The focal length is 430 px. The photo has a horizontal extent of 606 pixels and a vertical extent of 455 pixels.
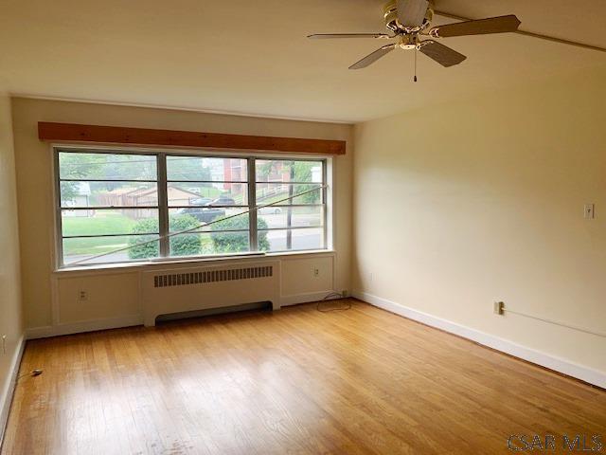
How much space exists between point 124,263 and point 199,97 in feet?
6.42

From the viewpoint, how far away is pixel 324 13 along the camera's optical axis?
7.19 feet

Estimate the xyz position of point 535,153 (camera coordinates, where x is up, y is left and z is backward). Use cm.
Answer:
(62, -193, -355)

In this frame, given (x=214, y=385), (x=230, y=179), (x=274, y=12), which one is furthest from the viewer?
(x=230, y=179)

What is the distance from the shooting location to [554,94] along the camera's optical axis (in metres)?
3.39

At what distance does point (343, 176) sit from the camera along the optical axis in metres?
5.75

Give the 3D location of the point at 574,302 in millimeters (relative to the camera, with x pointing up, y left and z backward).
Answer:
(-584, -2103, -3324)

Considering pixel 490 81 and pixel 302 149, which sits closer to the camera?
pixel 490 81

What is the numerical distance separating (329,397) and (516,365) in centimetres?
169

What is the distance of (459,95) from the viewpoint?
408cm

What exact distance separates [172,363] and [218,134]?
2.54m

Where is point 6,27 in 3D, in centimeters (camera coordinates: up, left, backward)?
(108, 160, -231)

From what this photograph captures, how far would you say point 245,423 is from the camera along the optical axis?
2.67m

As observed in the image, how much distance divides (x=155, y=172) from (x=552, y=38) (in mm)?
3850

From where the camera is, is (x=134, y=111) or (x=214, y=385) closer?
(x=214, y=385)

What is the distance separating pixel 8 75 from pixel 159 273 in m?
2.27

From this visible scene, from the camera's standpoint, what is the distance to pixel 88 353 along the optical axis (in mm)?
3848

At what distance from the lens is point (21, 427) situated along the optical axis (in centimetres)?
263

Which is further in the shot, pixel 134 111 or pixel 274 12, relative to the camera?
pixel 134 111

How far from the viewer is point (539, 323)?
11.7 ft

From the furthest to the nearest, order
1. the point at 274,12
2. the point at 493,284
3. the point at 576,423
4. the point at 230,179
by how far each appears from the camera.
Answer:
the point at 230,179, the point at 493,284, the point at 576,423, the point at 274,12

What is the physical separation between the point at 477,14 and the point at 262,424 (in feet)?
8.62

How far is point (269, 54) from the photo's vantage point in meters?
2.81
